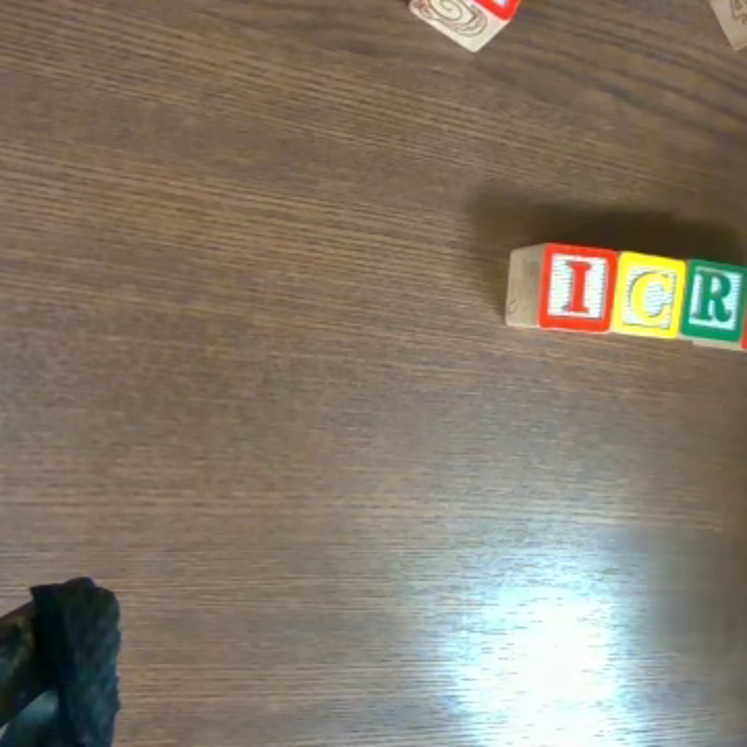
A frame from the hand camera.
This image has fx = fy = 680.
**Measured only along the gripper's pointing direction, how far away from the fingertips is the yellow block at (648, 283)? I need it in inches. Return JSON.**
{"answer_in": 6.7}

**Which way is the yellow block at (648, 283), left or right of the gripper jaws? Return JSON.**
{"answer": "right"}

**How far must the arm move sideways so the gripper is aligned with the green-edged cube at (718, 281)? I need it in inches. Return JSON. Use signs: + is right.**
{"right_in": 4.1}

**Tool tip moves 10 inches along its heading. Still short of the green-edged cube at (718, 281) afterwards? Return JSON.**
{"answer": false}

